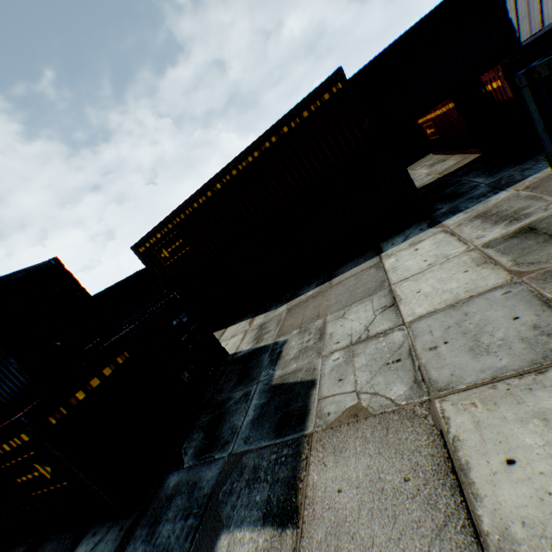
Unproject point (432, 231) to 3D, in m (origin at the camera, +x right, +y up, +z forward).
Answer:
(4.98, 1.41, 8.77)

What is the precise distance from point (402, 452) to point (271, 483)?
6.95ft

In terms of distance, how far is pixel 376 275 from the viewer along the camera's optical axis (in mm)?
8492

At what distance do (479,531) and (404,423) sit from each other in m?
1.35

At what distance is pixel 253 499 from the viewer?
14.0 feet

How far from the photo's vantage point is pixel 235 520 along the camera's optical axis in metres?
4.15

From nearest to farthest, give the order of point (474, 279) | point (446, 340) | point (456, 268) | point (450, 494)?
point (450, 494), point (446, 340), point (474, 279), point (456, 268)

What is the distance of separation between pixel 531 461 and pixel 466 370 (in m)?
1.35

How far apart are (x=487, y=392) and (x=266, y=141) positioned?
1041 centimetres

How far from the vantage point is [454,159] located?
15.3 m

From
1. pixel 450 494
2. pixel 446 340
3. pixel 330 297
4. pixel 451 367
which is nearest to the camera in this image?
pixel 450 494

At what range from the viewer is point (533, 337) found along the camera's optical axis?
3783 millimetres

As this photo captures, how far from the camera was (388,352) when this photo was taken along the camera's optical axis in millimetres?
5262

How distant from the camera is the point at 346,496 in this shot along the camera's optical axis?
137 inches

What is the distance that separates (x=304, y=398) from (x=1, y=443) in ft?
21.5

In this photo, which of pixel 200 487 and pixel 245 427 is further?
pixel 245 427

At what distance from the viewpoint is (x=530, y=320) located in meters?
4.04

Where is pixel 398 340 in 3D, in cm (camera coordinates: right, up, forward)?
(238, -126, 539)

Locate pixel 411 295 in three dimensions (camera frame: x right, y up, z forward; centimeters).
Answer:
(316, -45, 642)

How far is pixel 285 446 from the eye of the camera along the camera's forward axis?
481cm

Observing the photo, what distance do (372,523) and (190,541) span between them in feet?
10.0

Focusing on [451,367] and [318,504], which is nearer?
[318,504]
